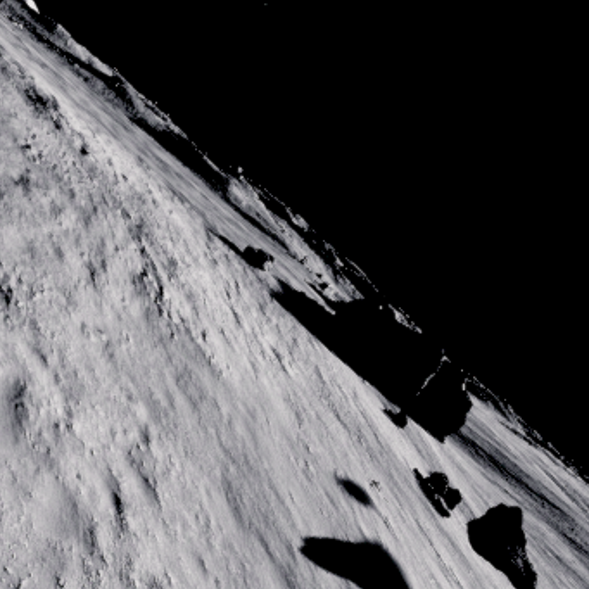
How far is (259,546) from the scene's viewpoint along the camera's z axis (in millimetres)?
11978

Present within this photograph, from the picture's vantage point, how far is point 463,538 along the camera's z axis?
120 ft

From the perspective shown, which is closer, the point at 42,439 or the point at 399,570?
the point at 42,439

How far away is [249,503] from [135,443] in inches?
148

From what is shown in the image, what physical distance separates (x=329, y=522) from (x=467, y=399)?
50.9m

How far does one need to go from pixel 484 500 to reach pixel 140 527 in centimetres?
5692

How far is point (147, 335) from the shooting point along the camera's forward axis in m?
13.9

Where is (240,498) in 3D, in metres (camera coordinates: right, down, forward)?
(-1.26, 4.28, 12.65)

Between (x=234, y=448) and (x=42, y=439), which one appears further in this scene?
(x=234, y=448)

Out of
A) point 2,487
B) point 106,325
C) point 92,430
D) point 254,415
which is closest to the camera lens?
point 2,487

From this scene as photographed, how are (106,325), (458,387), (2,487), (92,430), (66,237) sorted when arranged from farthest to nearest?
(458,387)
(66,237)
(106,325)
(92,430)
(2,487)

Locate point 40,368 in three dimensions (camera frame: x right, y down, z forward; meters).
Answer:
(-4.17, 1.19, 8.81)

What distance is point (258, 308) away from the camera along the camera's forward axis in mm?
29584

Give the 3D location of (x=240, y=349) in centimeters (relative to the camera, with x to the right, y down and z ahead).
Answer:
(-208, 190, 2064)

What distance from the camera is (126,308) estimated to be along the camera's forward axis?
544 inches

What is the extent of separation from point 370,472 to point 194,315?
11881mm

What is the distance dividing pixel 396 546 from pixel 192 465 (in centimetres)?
1200

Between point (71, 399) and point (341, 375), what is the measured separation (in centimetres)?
3008

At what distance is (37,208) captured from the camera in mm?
12652

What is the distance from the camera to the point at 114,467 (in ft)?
29.6

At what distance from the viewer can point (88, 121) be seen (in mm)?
32169

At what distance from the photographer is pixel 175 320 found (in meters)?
16.4

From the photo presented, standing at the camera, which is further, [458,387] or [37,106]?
[458,387]
